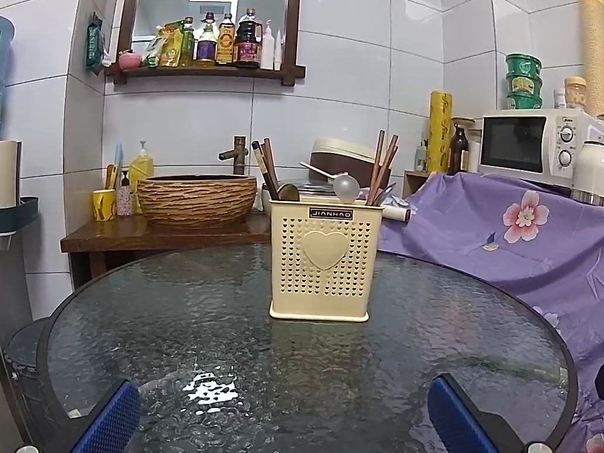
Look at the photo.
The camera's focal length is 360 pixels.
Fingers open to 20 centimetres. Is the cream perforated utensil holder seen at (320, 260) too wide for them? no
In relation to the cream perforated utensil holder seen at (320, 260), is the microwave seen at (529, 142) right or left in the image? right
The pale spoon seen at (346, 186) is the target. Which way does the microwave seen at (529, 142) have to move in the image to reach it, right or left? left
